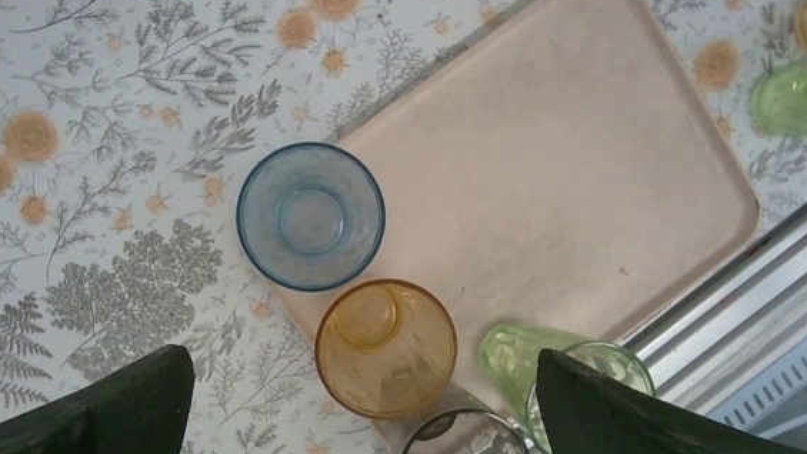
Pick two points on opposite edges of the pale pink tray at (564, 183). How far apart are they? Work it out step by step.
Actual size ≈ 27.3 cm
Opposite edges: (453, 63), (634, 327)
Apparent size = sqrt((634 - 453)^2 + (327 - 63)^2) = 320 px
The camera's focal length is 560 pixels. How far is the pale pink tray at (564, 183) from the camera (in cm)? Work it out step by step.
Depth = focal length * actual size / apparent size = 560 * 27.3 / 320 = 47.8 cm
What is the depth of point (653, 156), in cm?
47.0
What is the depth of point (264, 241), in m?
0.32
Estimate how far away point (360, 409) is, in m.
0.33
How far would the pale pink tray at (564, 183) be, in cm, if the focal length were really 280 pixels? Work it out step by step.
Depth = focal length * actual size / apparent size = 280 * 27.3 / 320 = 23.9 cm
